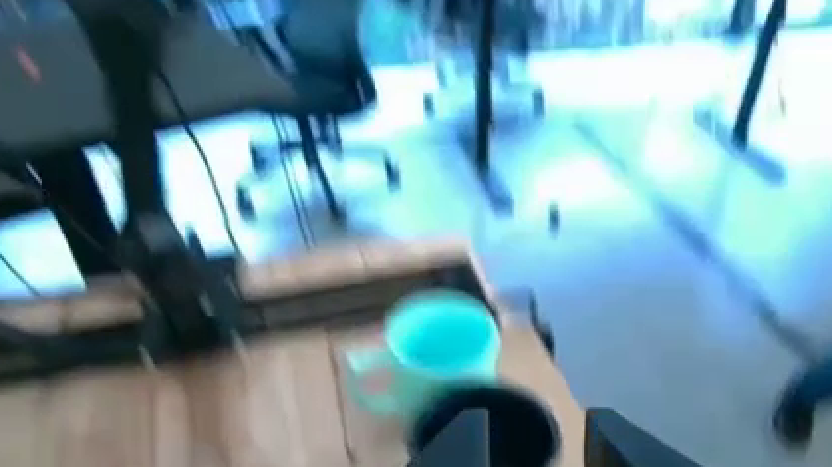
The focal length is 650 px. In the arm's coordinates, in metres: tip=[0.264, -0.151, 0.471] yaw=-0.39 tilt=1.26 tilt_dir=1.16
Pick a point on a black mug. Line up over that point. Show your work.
Black mug: pixel (521, 420)
Spot straight below the gripper: below the image
Offset right in the image ≈ 0.031 m
Offset up in the image ≈ 0.249 m
Image right, in the arm's axes = (cos(yaw), sin(yaw)) = (cos(-0.39), sin(-0.39)) = (0.925, -0.380)
Image up, in the arm's axes = (-sin(yaw), cos(yaw)) = (0.380, 0.925)
Move = offset right × image right + offset up × image up = 0.031 × (0.925, -0.380) + 0.249 × (0.380, 0.925) = (0.123, 0.219) m
Target = tip + move = (0.264, -0.151) + (0.123, 0.219) = (0.387, 0.068) m
Distance to move = √(0.123² + 0.219²) = 0.251 m
Lined up to begin with (within 0.02 m)? 0.251 ≥ 0.02, so no
